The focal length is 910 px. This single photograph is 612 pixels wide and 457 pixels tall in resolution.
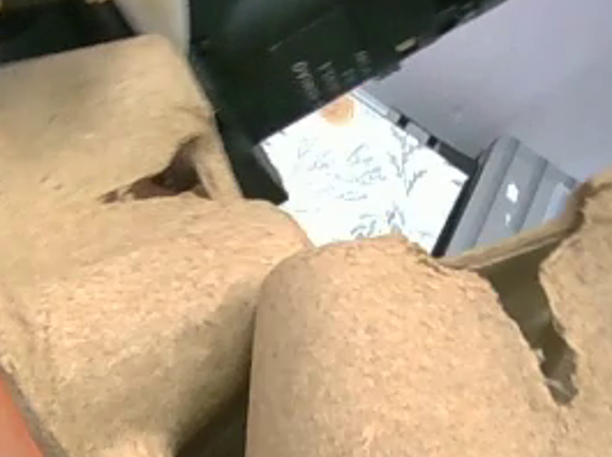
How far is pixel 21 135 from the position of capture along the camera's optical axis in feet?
0.453

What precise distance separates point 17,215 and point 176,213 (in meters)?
0.023

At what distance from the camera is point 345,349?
9.8 cm

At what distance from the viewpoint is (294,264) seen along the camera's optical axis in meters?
0.109

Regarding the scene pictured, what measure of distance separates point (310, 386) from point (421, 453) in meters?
0.015

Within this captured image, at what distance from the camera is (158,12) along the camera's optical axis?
6.45 inches

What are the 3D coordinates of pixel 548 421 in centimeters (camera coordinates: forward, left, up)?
(9.1, -2.4, -1.9)

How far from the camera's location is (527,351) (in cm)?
9.8

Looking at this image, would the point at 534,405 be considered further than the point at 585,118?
No

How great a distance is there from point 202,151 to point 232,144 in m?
0.033

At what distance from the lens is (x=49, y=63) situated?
15.0 cm

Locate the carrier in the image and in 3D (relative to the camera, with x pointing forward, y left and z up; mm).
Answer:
(465, 418), at (91, -16, -19)

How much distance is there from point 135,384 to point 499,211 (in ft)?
2.193

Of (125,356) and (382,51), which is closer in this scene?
(125,356)

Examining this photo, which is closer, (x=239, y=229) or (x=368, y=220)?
(x=239, y=229)

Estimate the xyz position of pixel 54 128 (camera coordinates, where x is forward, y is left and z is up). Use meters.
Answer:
(0.141, 0.039, 0.015)

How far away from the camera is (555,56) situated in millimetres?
734

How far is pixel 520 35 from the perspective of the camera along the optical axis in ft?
2.398
